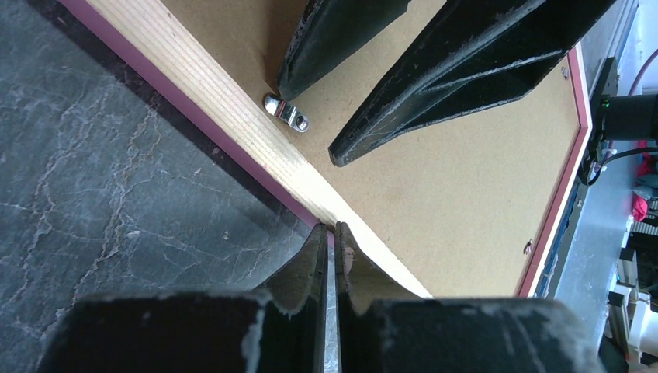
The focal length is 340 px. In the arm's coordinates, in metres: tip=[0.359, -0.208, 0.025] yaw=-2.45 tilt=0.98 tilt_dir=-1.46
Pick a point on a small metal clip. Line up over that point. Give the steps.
Small metal clip: at (279, 108)
Where the gripper would land: (308, 223)
Gap right in the image ≈ -0.021 m
Gap up in the image ≈ 0.052 m
Image right, in the arm's axes = (cos(yaw), sin(yaw)) = (cos(-2.45), sin(-2.45)) = (-0.770, -0.638)
Image up, in the arm's axes = (-sin(yaw), cos(yaw)) = (0.638, -0.770)
Move = gap right × image right + gap up × image up = -0.021 × (-0.770, -0.638) + 0.052 × (0.638, -0.770) = (0.049, -0.027) m
New position = tip + move = (0.359, -0.208) + (0.049, -0.027) = (0.408, -0.235) m
Distance to move = √(0.049² + (-0.027)²) = 0.056 m
Lined up to begin with (within 0.02 m)? 0.056 ≥ 0.02, so no
